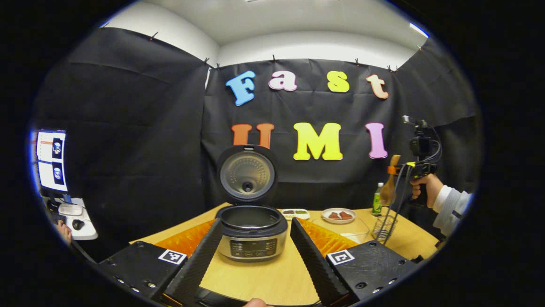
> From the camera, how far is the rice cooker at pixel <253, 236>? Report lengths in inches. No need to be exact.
13 inches
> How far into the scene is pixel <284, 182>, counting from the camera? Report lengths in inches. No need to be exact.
40 inches
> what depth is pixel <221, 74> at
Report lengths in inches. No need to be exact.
46 inches
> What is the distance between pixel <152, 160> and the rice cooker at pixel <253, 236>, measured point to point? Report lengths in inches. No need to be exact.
34 inches
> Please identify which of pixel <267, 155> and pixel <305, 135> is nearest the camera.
Pixel <267, 155>
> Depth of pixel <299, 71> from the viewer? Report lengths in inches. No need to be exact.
43 inches
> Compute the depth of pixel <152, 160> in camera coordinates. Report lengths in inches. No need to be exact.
29 inches
